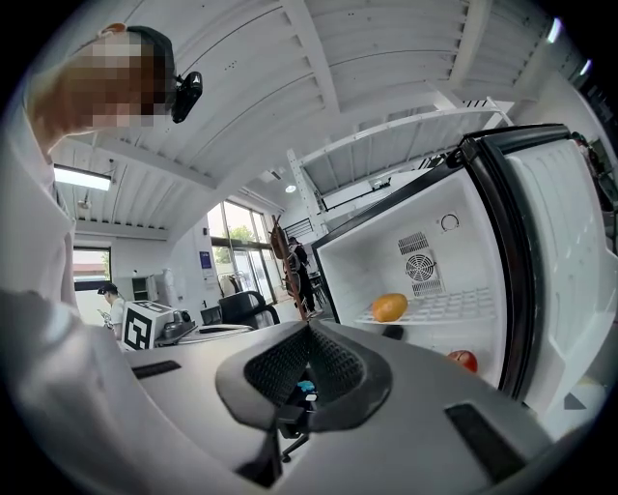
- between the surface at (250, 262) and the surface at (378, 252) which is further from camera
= surface at (250, 262)
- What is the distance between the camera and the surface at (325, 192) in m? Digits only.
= 1.39
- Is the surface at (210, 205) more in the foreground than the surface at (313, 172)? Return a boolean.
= false
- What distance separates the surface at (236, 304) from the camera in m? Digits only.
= 0.84
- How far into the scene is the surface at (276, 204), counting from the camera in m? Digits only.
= 6.30
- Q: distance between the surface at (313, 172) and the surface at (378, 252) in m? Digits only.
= 0.80
